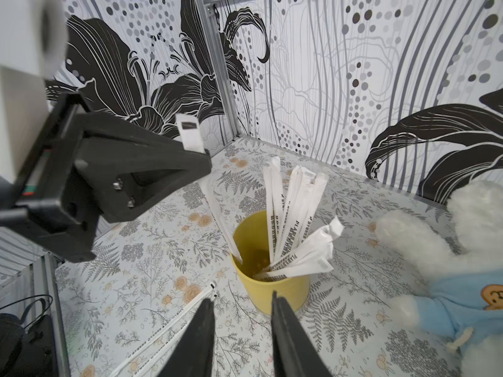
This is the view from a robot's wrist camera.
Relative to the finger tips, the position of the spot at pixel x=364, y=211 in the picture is higher.
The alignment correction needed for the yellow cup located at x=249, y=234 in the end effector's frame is 0.8 centimeters right and 13.5 centimeters down.
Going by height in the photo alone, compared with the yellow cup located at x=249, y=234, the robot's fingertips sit lower.
